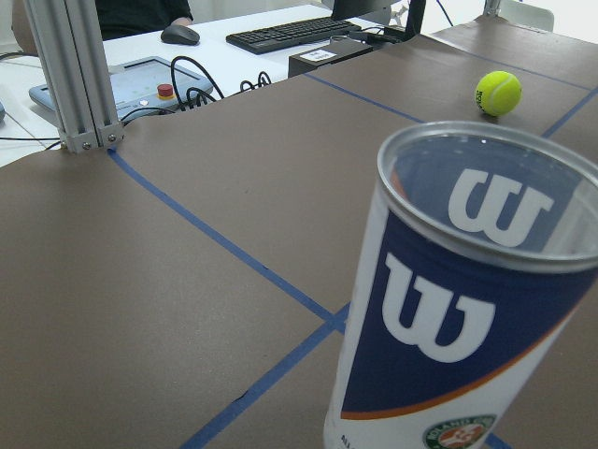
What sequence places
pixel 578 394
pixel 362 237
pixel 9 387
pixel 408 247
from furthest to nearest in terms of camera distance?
pixel 362 237 → pixel 578 394 → pixel 9 387 → pixel 408 247

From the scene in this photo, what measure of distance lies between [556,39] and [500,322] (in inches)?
49.74

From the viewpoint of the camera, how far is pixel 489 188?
0.17 metres

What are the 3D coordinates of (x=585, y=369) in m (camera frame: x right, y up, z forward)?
(0.222, -0.110, 0.334)

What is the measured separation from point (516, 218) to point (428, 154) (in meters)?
0.05

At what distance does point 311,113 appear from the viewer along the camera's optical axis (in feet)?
2.17

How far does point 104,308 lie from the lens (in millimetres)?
349

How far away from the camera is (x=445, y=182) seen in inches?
6.90

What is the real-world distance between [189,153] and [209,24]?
1.00 meters

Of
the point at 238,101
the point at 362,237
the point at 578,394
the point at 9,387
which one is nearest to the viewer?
the point at 9,387

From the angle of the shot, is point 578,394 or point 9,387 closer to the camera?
point 9,387

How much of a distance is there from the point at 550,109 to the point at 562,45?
47.0 centimetres

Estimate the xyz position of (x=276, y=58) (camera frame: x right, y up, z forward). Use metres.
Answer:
(-0.061, 0.447, 1.156)

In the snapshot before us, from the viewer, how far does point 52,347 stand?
317 millimetres

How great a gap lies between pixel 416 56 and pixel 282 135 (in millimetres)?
475

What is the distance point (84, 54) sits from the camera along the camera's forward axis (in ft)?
1.54

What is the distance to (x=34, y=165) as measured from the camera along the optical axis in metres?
0.50

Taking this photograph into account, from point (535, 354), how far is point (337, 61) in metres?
0.95

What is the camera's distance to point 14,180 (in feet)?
1.55

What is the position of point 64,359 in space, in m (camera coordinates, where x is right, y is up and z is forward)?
(-0.169, -0.096, 0.311)

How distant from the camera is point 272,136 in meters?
0.60

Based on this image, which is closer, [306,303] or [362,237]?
[306,303]

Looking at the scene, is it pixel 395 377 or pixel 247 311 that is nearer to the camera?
pixel 395 377
